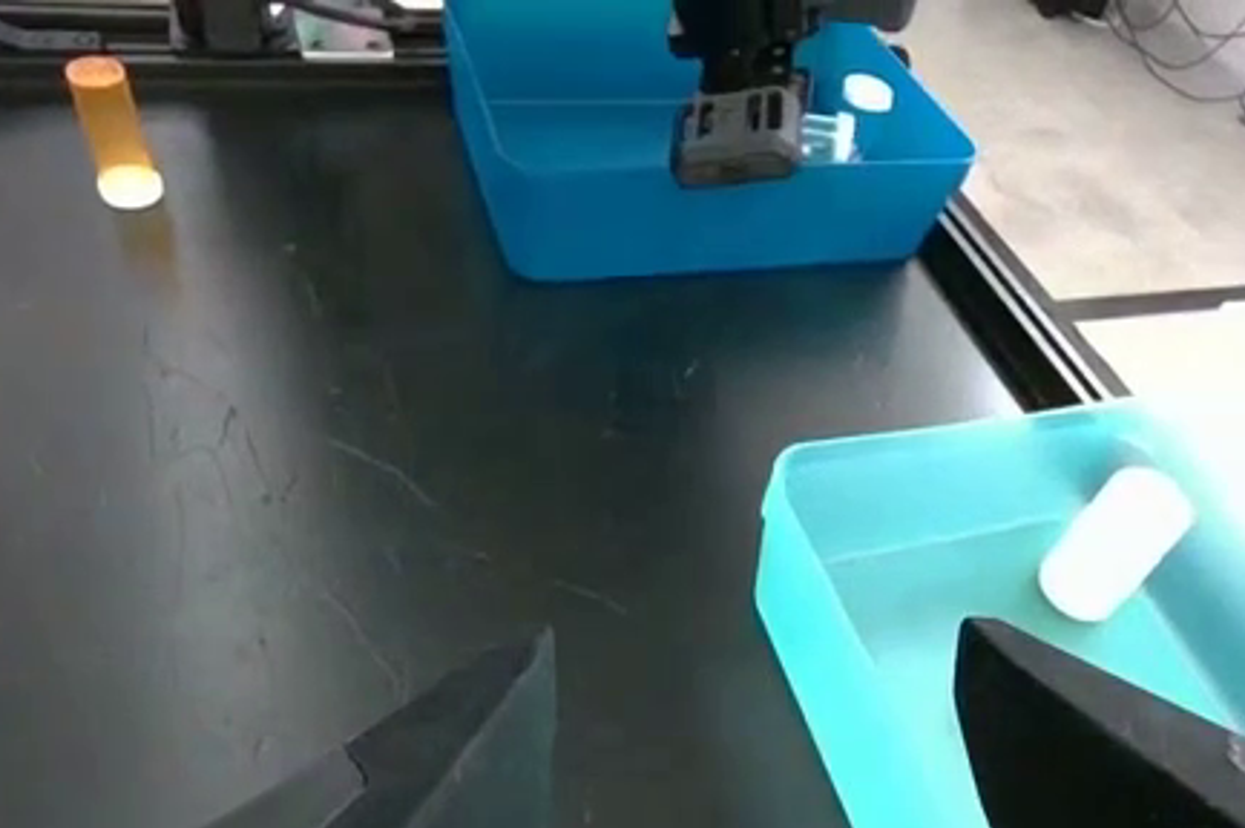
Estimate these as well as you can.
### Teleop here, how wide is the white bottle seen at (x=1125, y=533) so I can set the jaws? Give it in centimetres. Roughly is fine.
Approx. 3 centimetres

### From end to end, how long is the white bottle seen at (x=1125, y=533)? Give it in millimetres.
Approx. 68 millimetres

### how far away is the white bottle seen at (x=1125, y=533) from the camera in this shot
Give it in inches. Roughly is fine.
Approx. 14 inches

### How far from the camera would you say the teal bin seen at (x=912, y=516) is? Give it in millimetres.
Approx. 379 millimetres

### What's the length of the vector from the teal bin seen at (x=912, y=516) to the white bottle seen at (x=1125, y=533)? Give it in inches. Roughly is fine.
Approx. 3 inches

